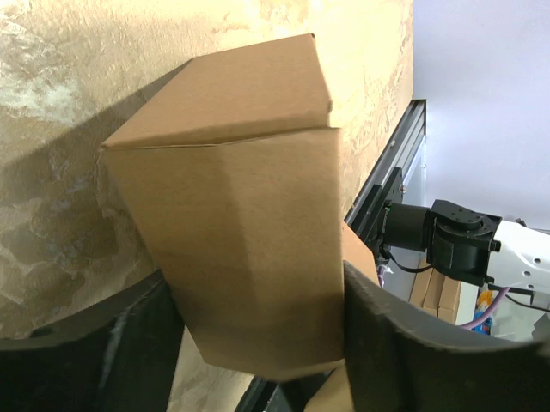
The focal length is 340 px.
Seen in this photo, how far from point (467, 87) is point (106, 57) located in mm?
620

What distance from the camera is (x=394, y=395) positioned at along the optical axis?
7.2 cm

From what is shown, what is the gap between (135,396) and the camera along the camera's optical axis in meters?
0.088

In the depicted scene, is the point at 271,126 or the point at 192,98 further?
the point at 192,98

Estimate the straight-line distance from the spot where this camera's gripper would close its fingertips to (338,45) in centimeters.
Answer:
24.9

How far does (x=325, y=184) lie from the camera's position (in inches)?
3.41

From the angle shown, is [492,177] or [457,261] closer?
[457,261]

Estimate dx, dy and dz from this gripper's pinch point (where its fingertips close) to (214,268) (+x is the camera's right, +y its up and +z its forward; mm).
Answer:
(-12, 6, -44)

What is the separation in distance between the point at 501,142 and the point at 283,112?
0.682m

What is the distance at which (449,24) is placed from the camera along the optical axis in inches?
20.96

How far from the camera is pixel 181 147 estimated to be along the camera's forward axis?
3.25 inches

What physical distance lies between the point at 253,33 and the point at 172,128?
15.3 cm

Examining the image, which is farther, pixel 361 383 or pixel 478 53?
pixel 478 53

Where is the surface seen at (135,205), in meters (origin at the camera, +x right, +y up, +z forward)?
(-0.041, 0.001, 0.094)

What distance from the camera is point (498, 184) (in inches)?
26.65

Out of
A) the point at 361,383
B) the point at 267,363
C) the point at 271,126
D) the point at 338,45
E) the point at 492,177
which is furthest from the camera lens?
the point at 492,177

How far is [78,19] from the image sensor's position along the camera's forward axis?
0.125 m

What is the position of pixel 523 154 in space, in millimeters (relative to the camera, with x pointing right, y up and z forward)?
(449, 101, 611)

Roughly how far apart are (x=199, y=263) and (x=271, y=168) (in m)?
0.041

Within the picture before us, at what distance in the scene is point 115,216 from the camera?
0.150m

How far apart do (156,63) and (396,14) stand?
1.327ft

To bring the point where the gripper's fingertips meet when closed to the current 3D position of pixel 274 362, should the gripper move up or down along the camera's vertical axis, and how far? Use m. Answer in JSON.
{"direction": "down", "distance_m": 0.034}

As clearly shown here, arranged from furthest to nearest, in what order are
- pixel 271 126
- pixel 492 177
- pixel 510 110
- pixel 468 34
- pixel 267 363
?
1. pixel 492 177
2. pixel 510 110
3. pixel 468 34
4. pixel 267 363
5. pixel 271 126

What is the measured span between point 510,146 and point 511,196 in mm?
120

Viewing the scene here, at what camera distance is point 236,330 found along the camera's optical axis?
0.391 feet

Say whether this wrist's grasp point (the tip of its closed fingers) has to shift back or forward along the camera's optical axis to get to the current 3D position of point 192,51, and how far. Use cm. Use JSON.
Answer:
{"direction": "forward", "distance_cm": 2.4}

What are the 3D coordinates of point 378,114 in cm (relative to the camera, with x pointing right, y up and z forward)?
(13.0, 12.5, 44.2)
